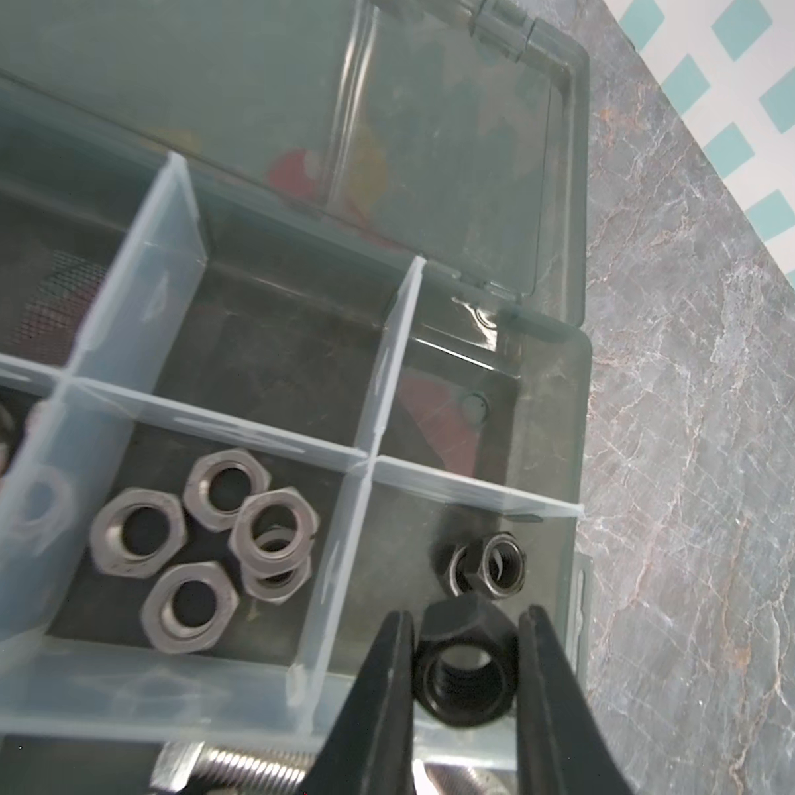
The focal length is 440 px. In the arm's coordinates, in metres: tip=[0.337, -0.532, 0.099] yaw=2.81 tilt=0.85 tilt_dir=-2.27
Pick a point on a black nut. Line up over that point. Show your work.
Black nut: pixel (462, 671)
Going straight down, the gripper lands at: (459, 641)
Offset right in the picture: about -0.002 m
Offset up in the picture: about -0.003 m
Picture right, in the arm's axes = (cos(yaw), sin(yaw)) = (cos(2.81), sin(2.81)) = (-0.946, 0.326)
Picture up, in the arm's axes = (-sin(yaw), cos(yaw)) = (-0.326, -0.946)
Move = offset right * picture right + offset up * picture up = -0.002 * (-0.946, 0.326) + (-0.003) * (-0.326, -0.946) = (0.003, 0.002) m
Target = tip + move = (0.337, -0.532) + (0.003, 0.002) = (0.340, -0.530) m
Length of the move = sqrt(0.003^2 + 0.002^2) = 0.004 m
Lined up to begin with (within 0.02 m)? 0.004 < 0.02, so yes
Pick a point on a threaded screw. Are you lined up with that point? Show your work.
Threaded screw: pixel (246, 764)
Going straight down, the gripper lands at: (459, 641)
Offset right in the picture: about -0.039 m
Offset up in the picture: about -0.038 m
Picture right, in the arm's axes = (cos(yaw), sin(yaw)) = (cos(2.81), sin(2.81)) = (-0.946, 0.326)
Picture up, in the arm's axes = (-sin(yaw), cos(yaw)) = (-0.326, -0.946)
Move = offset right * picture right + offset up * picture up = -0.039 * (-0.946, 0.326) + (-0.038) * (-0.326, -0.946) = (0.049, 0.023) m
Target = tip + move = (0.337, -0.532) + (0.049, 0.023) = (0.386, -0.509) m
Length of the move = sqrt(0.049^2 + 0.023^2) = 0.054 m
Lined up (within 0.02 m)? 0.054 >= 0.02, so no
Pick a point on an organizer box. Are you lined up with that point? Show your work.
Organizer box: pixel (577, 413)
Going straight down, the gripper lands at: (459, 641)
Offset right in the picture: about 0.063 m
Offset up in the picture: about 0.061 m
Picture right, in the arm's axes = (cos(yaw), sin(yaw)) = (cos(2.81), sin(2.81)) = (-0.946, 0.326)
Picture up, in the arm's axes = (-sin(yaw), cos(yaw)) = (-0.326, -0.946)
Move = offset right * picture right + offset up * picture up = 0.063 * (-0.946, 0.326) + 0.061 * (-0.326, -0.946) = (-0.079, -0.037) m
Target = tip + move = (0.337, -0.532) + (-0.079, -0.037) = (0.258, -0.569) m
Length of the move = sqrt((-0.079)^2 + (-0.037)^2) = 0.087 m
Lined up (within 0.02 m)? 0.087 >= 0.02, so no
